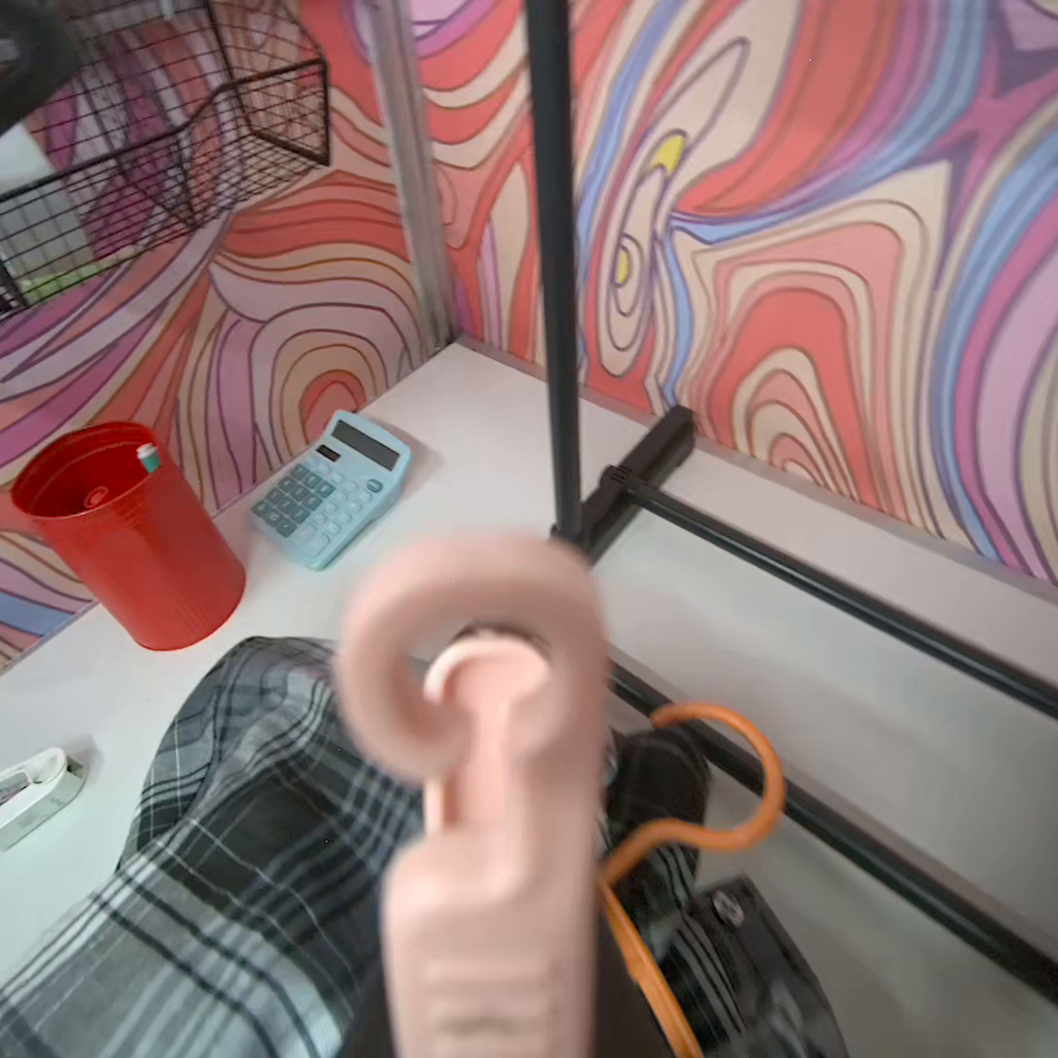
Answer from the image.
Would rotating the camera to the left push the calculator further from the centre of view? no
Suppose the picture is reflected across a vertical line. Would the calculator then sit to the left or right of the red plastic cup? left
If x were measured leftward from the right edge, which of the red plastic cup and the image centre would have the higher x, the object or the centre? the object
